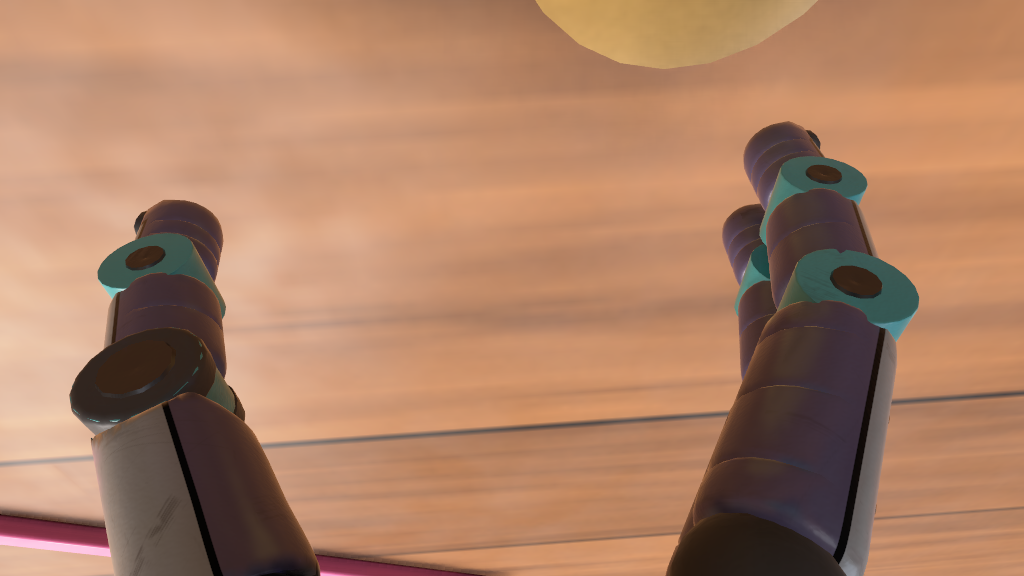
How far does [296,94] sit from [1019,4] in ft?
0.63

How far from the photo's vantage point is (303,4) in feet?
0.43

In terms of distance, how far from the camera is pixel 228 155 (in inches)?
6.20

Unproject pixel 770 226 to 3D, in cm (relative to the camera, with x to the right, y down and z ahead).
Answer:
(4.3, -1.0, 9.1)

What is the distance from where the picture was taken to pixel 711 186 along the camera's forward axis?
6.86 inches

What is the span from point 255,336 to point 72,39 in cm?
10.9

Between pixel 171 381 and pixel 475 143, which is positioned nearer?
pixel 171 381

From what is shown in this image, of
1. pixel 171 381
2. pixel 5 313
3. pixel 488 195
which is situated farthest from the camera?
pixel 5 313

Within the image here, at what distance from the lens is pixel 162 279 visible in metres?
0.09

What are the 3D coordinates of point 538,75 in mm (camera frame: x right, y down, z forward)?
(7, -58, 147)

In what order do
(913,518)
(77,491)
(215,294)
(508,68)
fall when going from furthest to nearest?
(913,518), (77,491), (508,68), (215,294)

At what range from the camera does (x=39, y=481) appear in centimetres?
26.5

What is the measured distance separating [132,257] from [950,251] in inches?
9.87

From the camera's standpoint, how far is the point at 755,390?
0.06 meters

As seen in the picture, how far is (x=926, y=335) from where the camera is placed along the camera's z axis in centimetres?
23.1

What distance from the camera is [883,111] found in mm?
160

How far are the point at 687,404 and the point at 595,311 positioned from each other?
0.08m

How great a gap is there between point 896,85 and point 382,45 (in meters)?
0.14

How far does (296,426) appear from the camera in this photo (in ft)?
0.81

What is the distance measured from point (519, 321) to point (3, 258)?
0.569ft

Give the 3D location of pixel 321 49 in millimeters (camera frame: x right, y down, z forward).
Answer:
(-49, -61, 139)

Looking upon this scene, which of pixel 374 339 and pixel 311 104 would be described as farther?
pixel 374 339
